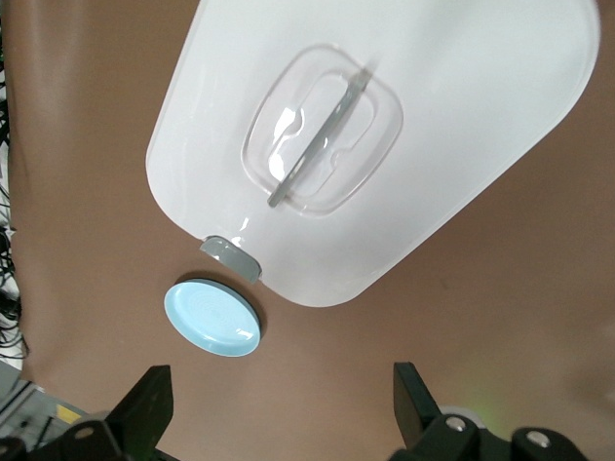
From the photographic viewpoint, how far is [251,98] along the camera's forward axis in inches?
11.22

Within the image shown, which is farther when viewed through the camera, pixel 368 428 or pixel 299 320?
pixel 368 428

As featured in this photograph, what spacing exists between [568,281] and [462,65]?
0.365m

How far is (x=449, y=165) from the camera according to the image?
0.892ft

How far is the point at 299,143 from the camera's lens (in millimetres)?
295

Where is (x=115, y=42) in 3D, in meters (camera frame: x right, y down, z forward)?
(-0.232, -0.227, 0.453)

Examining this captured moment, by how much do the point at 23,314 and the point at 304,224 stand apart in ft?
3.029

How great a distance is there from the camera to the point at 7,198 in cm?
69.0

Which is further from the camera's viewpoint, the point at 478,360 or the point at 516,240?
the point at 478,360

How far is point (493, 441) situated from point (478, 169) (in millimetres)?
206

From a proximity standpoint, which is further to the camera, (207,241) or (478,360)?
(478,360)

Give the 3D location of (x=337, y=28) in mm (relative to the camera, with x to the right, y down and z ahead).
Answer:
(19, -130, 243)

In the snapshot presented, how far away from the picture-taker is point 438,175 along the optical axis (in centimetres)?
27.9

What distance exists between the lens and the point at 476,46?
227 mm

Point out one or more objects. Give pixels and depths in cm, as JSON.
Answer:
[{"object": "box", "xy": [385, 134], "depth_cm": 27.3}]

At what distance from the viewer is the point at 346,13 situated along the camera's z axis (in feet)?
0.775

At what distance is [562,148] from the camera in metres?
0.385

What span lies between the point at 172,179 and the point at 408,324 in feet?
1.341
